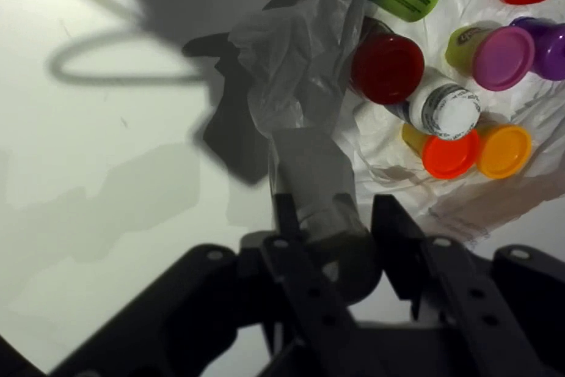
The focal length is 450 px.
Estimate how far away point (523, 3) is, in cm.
37.9
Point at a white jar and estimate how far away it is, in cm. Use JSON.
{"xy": [451, 112], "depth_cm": 33.2}
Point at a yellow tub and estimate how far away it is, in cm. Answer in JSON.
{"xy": [503, 151], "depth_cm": 40.0}
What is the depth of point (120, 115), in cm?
36.7
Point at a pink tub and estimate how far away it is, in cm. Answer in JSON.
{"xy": [503, 58], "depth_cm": 36.0}
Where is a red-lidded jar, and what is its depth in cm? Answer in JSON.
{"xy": [388, 68], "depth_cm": 28.0}
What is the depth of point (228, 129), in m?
0.39
